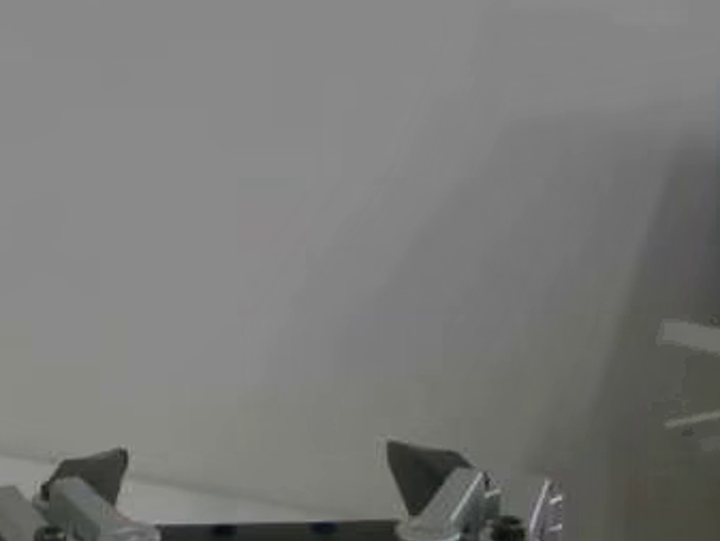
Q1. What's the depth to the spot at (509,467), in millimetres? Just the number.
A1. 613

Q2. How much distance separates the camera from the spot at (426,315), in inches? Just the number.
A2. 22.5

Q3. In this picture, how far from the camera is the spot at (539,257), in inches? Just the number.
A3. 23.7

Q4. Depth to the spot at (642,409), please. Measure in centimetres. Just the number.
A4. 65.7

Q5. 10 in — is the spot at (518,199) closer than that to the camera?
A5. No.

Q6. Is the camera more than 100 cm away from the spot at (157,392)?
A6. No.

